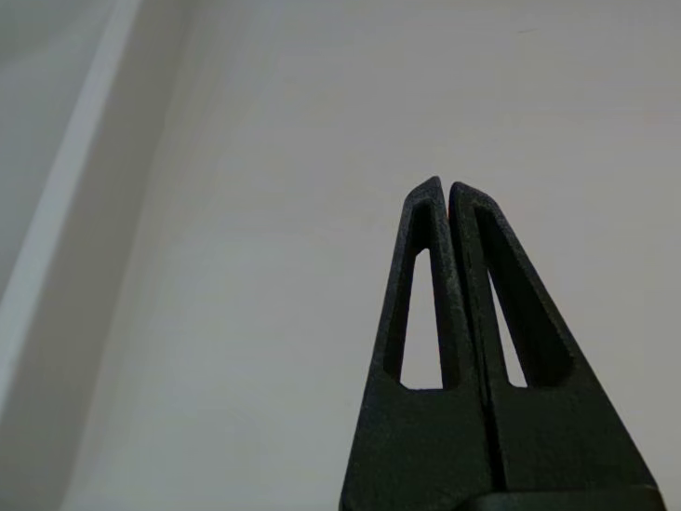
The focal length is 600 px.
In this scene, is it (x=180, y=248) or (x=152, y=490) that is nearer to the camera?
(x=152, y=490)

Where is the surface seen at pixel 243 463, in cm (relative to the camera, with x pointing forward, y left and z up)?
(27.3, 4.2, -9.1)

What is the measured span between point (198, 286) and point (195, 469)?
90 millimetres

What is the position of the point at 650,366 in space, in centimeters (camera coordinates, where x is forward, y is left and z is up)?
(27.6, -15.0, -5.4)

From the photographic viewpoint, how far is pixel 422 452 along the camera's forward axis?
0.071 metres

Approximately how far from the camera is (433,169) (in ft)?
1.128

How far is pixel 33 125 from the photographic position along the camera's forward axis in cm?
43.9

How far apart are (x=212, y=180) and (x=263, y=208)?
0.120 feet

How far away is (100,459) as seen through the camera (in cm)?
28.0

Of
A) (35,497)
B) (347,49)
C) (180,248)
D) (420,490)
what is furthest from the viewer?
(347,49)

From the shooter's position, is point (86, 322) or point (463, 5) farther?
point (463, 5)

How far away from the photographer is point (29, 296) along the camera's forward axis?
24.6 centimetres

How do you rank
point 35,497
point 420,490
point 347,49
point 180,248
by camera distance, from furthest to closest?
point 347,49, point 180,248, point 35,497, point 420,490

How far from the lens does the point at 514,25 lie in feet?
1.307

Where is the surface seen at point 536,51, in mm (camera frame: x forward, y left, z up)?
(384, -132, 137)

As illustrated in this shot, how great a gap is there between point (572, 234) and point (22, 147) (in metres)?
0.365

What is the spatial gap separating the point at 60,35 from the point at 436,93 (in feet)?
0.951

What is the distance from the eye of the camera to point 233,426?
0.924 ft

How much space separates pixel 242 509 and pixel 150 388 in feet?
0.237

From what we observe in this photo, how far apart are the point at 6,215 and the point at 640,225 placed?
15.02 inches

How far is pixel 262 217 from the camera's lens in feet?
1.105

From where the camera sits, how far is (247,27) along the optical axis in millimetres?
413

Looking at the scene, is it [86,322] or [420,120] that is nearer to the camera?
[86,322]
